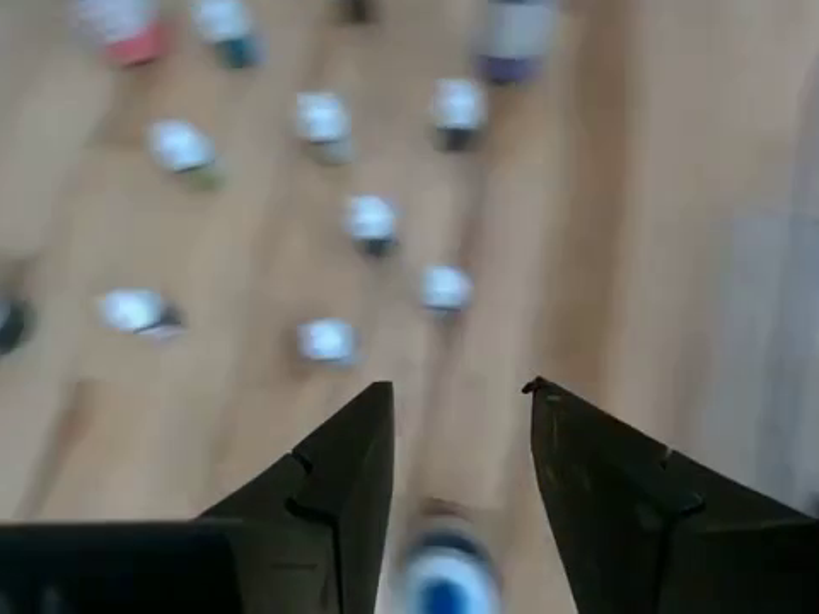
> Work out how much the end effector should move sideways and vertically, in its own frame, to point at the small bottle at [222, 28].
left: 11.2 cm, up: 9.2 cm
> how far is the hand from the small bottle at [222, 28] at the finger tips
26.8 cm
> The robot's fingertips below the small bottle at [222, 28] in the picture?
yes
